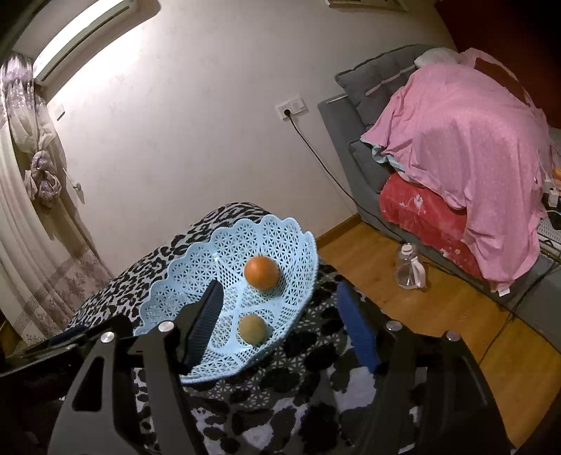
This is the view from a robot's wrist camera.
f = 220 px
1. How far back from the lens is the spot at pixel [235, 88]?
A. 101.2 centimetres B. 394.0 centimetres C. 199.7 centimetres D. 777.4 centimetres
A
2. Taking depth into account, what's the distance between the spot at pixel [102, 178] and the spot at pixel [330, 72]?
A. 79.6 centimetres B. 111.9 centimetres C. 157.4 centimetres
C
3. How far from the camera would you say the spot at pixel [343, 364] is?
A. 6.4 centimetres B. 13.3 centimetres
B
